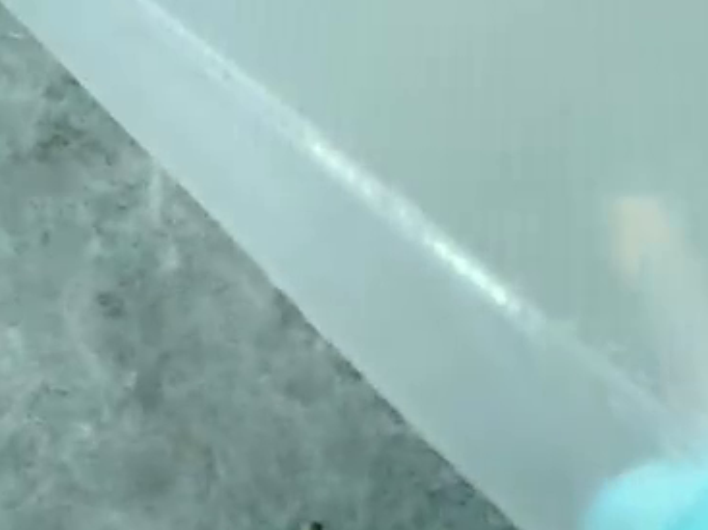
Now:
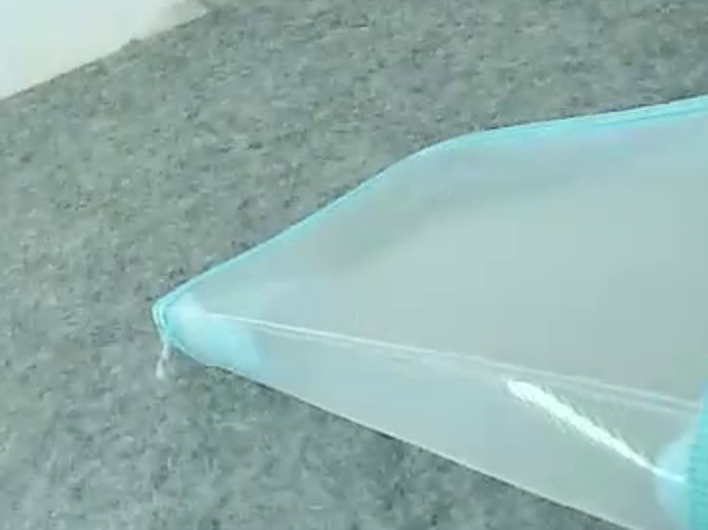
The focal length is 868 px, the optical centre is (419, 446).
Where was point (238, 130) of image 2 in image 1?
out of view
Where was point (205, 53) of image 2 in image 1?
out of view
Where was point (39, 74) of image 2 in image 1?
out of view
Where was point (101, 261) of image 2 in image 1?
out of view
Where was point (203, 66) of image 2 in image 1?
out of view
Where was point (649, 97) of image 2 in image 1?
out of view
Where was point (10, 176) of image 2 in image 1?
out of view
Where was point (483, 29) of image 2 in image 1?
out of view
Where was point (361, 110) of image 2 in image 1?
out of view
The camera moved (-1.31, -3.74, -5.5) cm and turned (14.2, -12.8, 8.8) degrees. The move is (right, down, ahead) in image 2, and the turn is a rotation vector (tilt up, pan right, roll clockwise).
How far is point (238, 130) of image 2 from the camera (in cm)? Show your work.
In image 1: out of view, so can't triangulate
Estimated depth ≈ 36.2 cm
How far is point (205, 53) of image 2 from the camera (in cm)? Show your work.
In image 1: out of view, so can't triangulate
Estimated depth ≈ 39.6 cm
